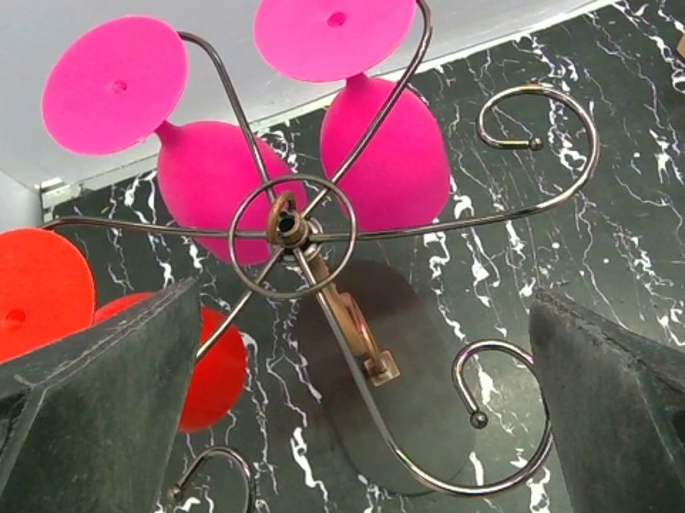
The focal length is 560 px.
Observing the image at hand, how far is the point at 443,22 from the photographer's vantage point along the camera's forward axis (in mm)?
623

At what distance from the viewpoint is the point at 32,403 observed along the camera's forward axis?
79mm

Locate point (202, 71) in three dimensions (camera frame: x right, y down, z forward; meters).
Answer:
(-0.149, -0.198, 0.595)

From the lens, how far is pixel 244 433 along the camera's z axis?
1.733 ft

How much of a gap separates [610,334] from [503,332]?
43.3 centimetres

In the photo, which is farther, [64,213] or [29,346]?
[64,213]

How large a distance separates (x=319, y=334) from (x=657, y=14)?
535mm

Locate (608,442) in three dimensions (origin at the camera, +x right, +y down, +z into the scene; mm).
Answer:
(47, 33, 98)

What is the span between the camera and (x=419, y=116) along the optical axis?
0.326 m

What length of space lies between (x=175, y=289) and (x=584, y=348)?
0.308 feet

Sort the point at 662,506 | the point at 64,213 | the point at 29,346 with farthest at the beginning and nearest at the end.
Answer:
the point at 64,213 > the point at 29,346 > the point at 662,506

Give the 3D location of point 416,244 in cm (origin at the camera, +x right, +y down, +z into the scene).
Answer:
(7.6, -1.3, 56.7)

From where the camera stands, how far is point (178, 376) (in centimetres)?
13.5

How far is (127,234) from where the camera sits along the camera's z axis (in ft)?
2.063

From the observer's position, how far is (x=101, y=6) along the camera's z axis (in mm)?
498

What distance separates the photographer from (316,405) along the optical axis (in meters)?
0.524

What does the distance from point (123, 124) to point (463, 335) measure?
37.1cm

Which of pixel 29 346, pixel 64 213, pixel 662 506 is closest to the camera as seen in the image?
pixel 662 506

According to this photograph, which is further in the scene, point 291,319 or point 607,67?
point 607,67

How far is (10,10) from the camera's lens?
477 mm

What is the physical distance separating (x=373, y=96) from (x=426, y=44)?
0.064m

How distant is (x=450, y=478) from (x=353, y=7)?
15.05 inches

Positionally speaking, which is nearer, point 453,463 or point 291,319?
point 453,463
